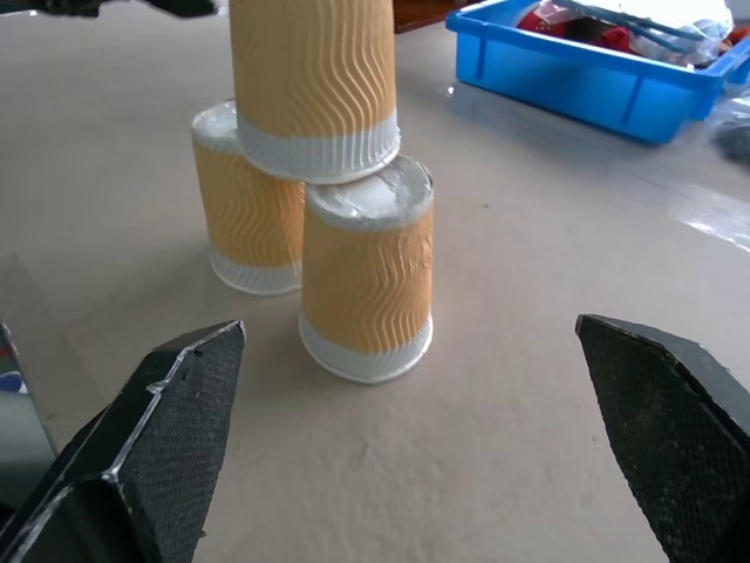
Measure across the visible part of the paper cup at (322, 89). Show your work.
Actual span ~ 6.1 cm
Opposite edges: (235, 94), (394, 85)
Span in pixels = sqrt((394 - 235)**2 + (94 - 85)**2) = 159 px
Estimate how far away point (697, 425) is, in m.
0.065
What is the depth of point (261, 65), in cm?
16.3
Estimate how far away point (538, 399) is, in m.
0.213
